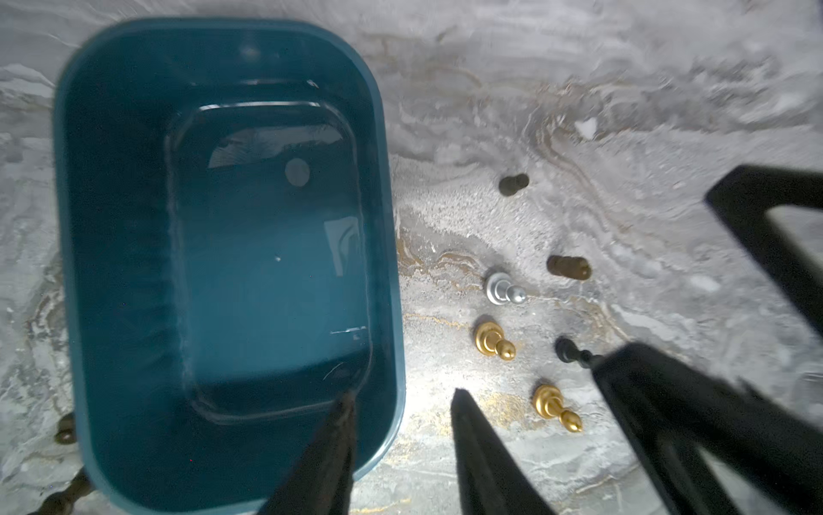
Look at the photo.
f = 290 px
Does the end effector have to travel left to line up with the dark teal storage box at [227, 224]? Yes.
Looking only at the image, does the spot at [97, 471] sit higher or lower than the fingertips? Lower.
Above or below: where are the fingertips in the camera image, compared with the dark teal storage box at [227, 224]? Below.
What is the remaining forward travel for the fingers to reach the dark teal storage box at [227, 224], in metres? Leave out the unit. 0.130
